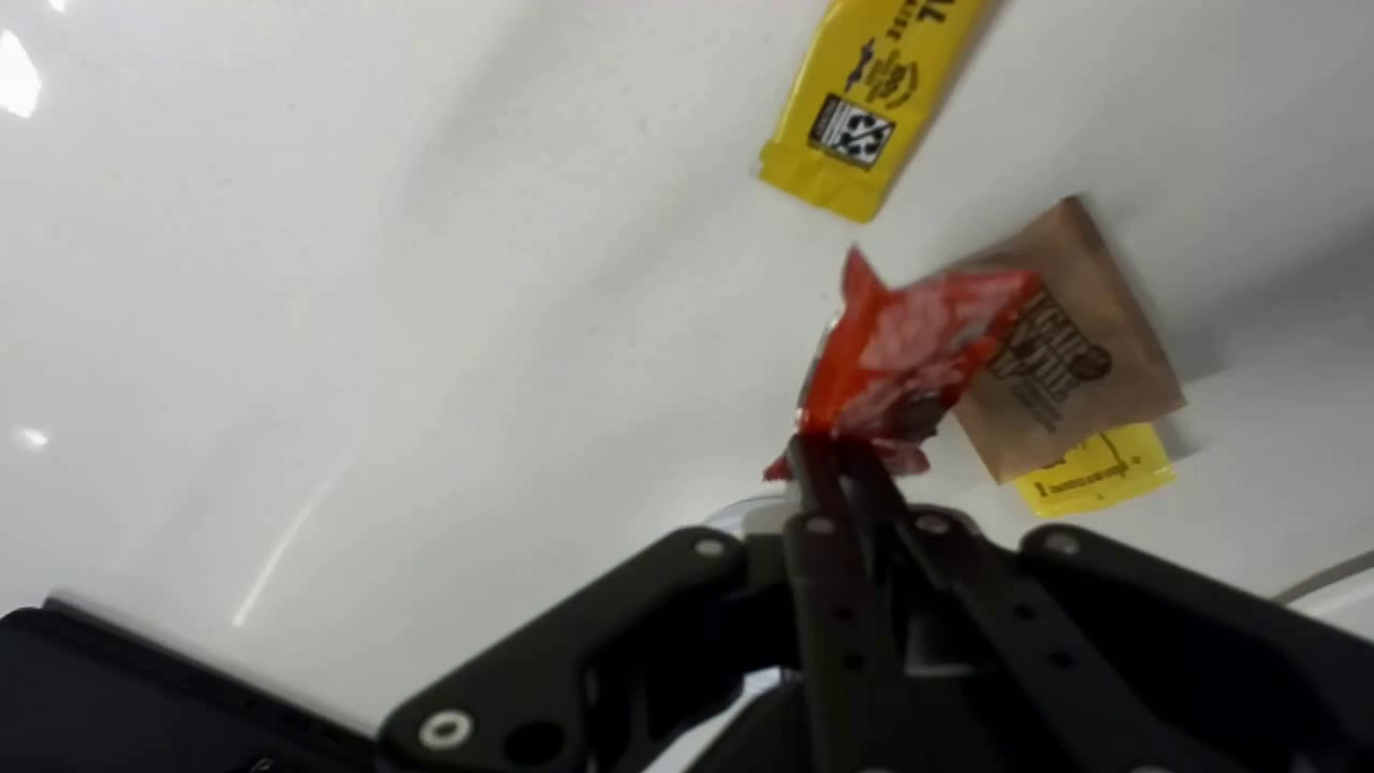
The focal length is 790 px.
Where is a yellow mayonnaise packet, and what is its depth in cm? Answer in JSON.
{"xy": [880, 62], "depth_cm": 15.6}
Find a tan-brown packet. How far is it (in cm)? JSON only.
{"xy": [1080, 379], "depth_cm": 18.9}
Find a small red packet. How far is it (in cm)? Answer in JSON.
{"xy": [914, 336], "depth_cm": 14.7}
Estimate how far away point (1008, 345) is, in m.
0.186
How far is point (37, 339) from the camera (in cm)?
24.0
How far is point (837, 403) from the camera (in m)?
0.155
